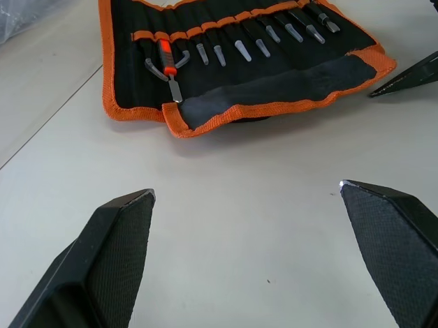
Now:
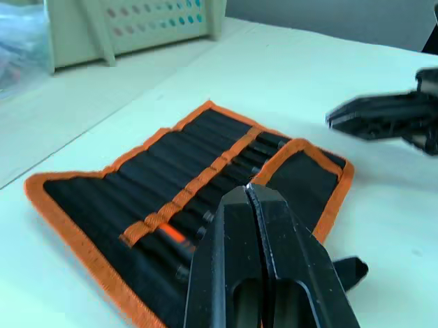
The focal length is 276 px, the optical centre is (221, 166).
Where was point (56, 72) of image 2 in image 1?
out of view
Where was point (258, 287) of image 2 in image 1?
on the gripper
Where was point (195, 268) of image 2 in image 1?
on the gripper
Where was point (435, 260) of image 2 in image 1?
out of view
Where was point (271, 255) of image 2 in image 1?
on the gripper
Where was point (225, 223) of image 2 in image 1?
on the gripper
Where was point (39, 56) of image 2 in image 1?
out of view
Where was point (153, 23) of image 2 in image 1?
out of view
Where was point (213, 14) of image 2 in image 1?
out of view
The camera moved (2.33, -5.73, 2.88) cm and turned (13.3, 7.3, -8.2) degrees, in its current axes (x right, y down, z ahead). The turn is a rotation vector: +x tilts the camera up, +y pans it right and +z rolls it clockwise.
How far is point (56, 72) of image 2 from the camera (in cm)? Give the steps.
In image 1: out of view, so can't triangulate
Depth by eye: about 33.0 cm
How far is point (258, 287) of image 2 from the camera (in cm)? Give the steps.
In image 1: it moves with the camera, so can't triangulate
Depth by eye: about 5.7 cm
